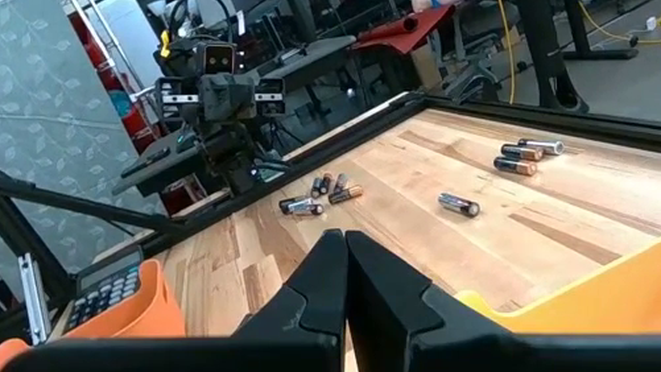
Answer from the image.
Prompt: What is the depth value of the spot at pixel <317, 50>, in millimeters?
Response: approximately 1221 millimeters

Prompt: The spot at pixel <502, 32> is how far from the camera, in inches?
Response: approximately 128.7 inches

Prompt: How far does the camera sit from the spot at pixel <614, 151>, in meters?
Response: approximately 0.436 meters

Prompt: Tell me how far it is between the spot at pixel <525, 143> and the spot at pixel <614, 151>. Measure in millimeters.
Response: approximately 87 millimeters

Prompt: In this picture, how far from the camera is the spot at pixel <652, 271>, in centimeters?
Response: approximately 25.2 centimeters

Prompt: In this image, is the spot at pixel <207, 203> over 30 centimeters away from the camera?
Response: yes

